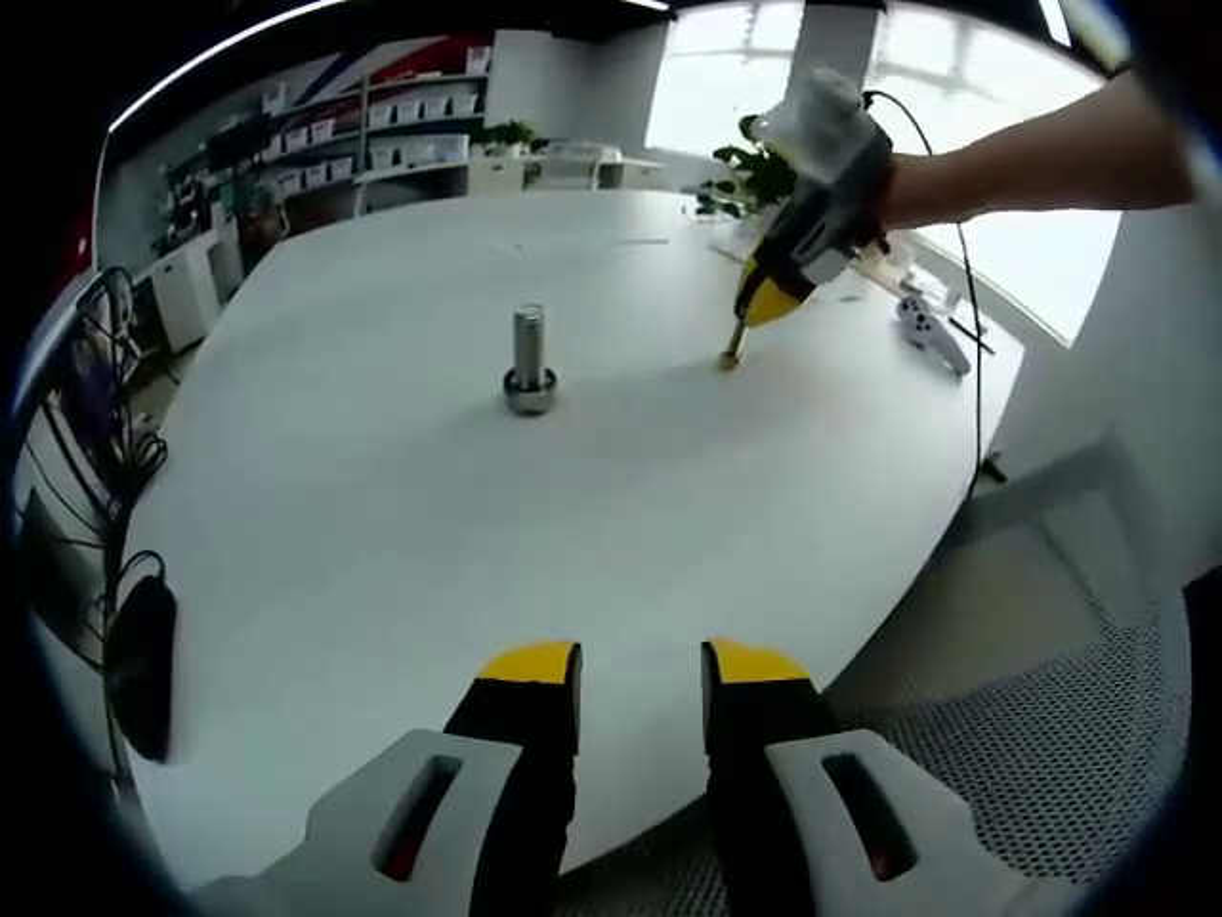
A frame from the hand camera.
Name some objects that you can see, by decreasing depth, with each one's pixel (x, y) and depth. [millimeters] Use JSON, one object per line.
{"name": "white cabinet", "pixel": [632, 174], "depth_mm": 2552}
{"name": "green potted plant", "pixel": [508, 138], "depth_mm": 2419}
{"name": "white cabinet", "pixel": [487, 176], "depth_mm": 2231}
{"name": "white storage bin", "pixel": [453, 148], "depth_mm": 2196}
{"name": "green potted plant", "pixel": [760, 180], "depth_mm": 734}
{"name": "silver metal bolt", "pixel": [529, 386], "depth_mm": 246}

